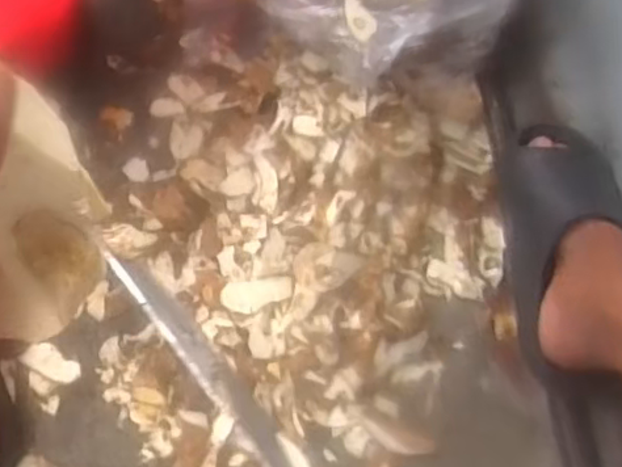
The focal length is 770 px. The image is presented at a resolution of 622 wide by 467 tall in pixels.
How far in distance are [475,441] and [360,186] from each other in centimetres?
26.1

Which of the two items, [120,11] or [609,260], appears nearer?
[609,260]

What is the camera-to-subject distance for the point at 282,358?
2.418ft

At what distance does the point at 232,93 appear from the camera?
0.813 metres

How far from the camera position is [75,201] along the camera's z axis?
23.3cm

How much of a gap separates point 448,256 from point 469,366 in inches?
4.24

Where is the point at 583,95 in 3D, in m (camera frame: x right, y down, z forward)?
(0.264, -0.138, 0.793)

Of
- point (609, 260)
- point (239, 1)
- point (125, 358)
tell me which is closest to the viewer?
point (609, 260)

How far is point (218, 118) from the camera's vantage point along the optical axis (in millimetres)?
802

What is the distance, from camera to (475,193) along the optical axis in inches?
32.42

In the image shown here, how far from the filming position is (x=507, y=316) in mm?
785

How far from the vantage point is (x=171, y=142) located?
0.795 metres

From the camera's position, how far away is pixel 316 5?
73.6cm

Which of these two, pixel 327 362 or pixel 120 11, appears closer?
pixel 327 362

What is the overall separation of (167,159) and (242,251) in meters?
0.129

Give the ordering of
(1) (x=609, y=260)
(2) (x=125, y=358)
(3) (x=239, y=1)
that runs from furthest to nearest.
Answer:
(3) (x=239, y=1)
(2) (x=125, y=358)
(1) (x=609, y=260)

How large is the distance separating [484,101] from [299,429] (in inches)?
14.65

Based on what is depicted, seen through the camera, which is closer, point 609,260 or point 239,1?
point 609,260

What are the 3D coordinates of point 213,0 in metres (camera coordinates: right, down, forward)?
(-0.105, -0.252, 0.809)

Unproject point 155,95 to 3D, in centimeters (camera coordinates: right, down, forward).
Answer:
(-16.7, -14.9, 80.6)

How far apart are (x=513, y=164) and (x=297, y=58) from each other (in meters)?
0.251

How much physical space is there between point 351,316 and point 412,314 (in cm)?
6.1

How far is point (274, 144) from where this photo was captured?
2.599ft
